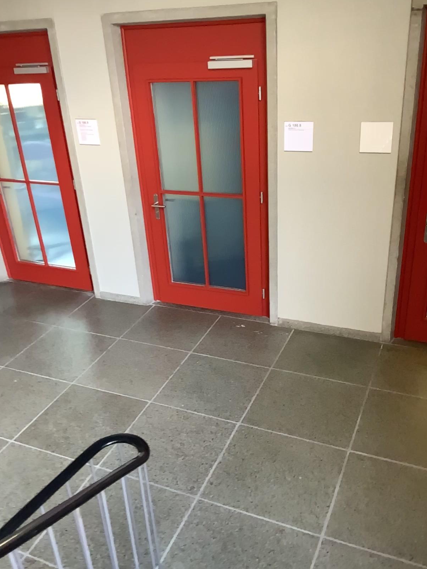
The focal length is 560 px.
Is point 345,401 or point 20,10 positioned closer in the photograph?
point 345,401

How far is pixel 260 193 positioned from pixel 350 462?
2141 millimetres

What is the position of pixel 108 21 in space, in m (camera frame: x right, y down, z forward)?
(-0.79, -1.98, 4.30)

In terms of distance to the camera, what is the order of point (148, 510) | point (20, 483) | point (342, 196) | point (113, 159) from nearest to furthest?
point (148, 510) → point (20, 483) → point (342, 196) → point (113, 159)

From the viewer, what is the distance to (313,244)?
447 cm

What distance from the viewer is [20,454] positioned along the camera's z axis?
142 inches

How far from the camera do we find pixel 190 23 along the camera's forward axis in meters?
4.14

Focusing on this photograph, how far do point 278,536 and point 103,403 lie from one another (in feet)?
5.43

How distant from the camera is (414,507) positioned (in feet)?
10.1

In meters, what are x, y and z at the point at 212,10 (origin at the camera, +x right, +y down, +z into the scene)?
(-0.01, -1.90, 3.97)

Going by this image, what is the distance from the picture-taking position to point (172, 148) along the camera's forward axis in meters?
4.74

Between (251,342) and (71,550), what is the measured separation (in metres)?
2.41

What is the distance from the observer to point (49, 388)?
425 centimetres

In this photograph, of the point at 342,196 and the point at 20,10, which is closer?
the point at 342,196

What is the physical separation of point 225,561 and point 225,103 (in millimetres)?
3171

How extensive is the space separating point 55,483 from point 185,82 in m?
3.24

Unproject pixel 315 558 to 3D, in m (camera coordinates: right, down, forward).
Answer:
(0.52, 1.38, 2.82)

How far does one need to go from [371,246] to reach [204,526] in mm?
2379

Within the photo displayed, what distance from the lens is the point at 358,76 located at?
379 cm

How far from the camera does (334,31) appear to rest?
12.3ft

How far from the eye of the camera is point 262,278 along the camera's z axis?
4809 mm

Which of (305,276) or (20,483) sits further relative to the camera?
(305,276)

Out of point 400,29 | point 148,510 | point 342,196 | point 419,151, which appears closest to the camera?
point 148,510
